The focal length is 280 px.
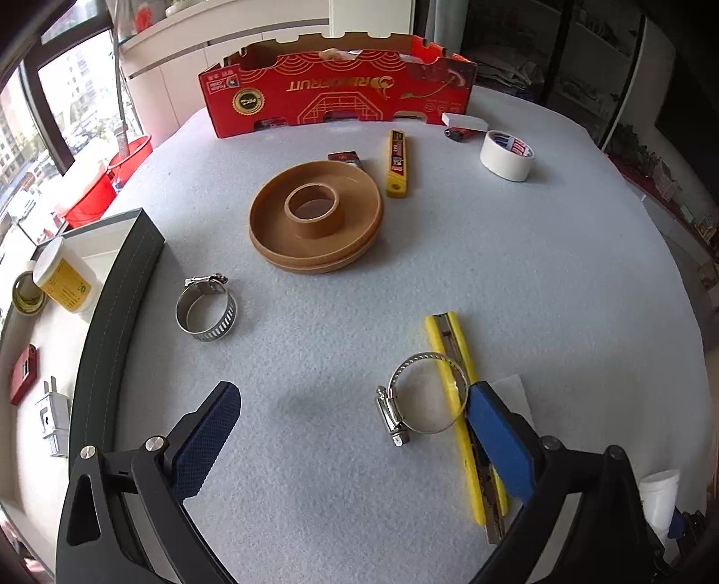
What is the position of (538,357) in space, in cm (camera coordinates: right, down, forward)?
(10.7, 2.9, 13.2)

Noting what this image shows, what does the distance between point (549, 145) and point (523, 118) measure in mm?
86

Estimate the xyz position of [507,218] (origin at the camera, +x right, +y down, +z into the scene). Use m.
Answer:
(0.120, -0.069, 0.184)

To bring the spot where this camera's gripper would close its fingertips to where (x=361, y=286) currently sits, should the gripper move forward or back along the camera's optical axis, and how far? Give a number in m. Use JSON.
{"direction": "forward", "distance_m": 0.022}

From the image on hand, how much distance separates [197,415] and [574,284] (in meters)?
0.238

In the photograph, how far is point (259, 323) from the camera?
5.59 inches

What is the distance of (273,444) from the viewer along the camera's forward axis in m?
0.113

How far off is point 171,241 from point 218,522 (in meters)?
0.188

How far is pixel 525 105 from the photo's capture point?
1.137 ft

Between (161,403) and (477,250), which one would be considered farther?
(477,250)

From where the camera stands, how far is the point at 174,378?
126mm

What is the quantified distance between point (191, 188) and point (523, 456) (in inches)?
11.24

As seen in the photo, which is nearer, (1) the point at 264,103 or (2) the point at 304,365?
(2) the point at 304,365

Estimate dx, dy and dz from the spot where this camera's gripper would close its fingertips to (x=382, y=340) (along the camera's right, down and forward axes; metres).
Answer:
(0.015, -0.018, 0.008)

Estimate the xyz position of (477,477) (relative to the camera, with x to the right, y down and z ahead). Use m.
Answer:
(0.057, 0.077, 0.099)

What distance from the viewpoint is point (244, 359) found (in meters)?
0.133

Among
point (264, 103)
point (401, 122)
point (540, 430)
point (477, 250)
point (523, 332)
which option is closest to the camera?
point (540, 430)

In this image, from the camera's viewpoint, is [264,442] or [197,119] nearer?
[264,442]

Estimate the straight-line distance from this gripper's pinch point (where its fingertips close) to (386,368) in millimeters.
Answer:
17

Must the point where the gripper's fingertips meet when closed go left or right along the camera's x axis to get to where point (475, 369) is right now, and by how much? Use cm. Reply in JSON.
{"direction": "right", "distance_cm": 6.4}

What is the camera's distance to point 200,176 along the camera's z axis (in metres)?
0.212

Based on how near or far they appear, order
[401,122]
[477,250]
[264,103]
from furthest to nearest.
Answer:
[401,122]
[264,103]
[477,250]

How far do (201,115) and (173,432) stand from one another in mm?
439

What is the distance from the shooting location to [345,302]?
0.148m

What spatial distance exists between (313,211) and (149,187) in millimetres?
203

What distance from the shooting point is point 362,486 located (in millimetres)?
105

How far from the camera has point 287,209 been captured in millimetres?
153
